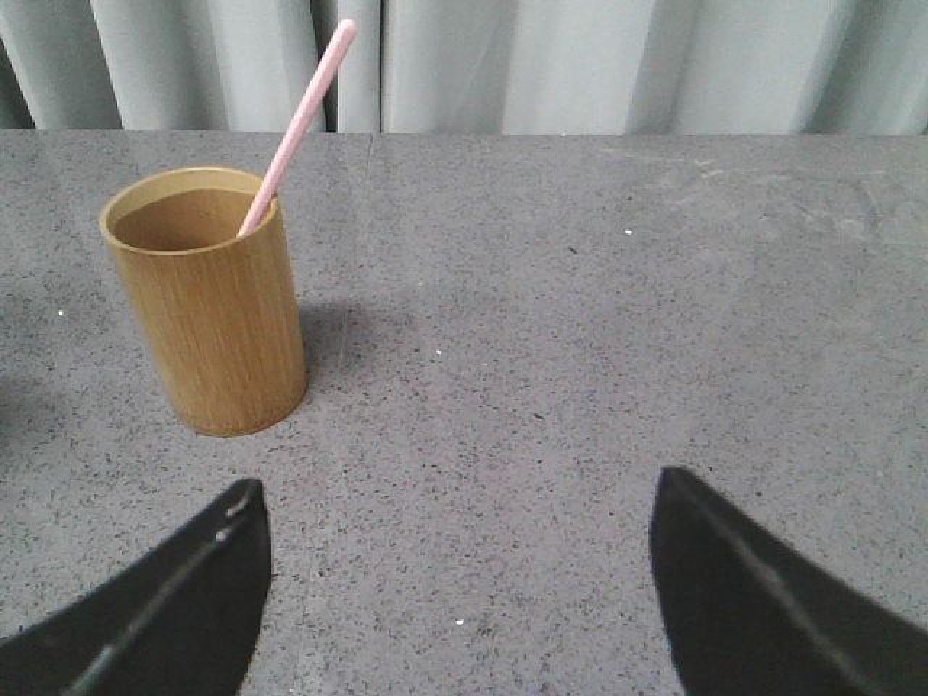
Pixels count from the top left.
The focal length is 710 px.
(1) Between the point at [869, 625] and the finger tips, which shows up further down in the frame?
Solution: The point at [869, 625].
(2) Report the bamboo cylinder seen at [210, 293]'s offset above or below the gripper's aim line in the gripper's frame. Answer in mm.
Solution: Down by 30 mm.
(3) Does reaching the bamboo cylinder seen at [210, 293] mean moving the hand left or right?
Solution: Left.
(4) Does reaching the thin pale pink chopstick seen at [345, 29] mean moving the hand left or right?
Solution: Left.
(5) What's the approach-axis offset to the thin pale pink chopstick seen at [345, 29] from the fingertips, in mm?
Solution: Approx. 240 mm.
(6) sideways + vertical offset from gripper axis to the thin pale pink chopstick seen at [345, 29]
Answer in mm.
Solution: Left by 54 mm, up by 84 mm.
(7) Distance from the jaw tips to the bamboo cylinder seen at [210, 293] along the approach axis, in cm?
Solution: Approx. 22.1 cm.
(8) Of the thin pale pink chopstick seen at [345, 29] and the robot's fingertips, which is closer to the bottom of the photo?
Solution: The robot's fingertips.
